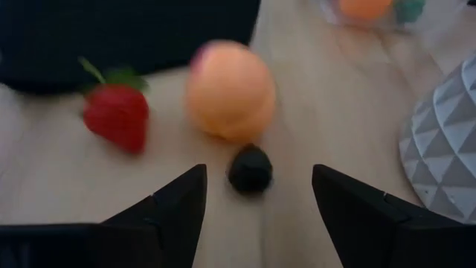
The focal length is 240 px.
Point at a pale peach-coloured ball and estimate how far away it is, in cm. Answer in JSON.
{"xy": [230, 91], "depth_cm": 11.5}
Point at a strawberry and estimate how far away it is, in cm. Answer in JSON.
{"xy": [116, 110], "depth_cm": 11.7}
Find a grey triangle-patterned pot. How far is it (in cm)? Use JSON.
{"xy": [439, 133], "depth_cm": 12.2}
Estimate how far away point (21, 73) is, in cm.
14.9
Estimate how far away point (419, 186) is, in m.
0.135
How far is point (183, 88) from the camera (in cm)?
16.7
